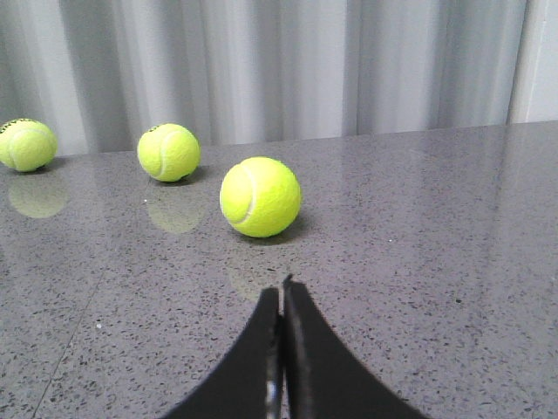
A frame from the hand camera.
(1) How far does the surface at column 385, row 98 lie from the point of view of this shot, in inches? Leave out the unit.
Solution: 26
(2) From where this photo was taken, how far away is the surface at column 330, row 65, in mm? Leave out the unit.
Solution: 624
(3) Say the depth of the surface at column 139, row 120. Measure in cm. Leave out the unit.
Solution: 64
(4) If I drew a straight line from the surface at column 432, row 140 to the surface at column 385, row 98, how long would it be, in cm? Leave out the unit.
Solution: 10
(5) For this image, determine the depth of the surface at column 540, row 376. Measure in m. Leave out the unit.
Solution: 0.21
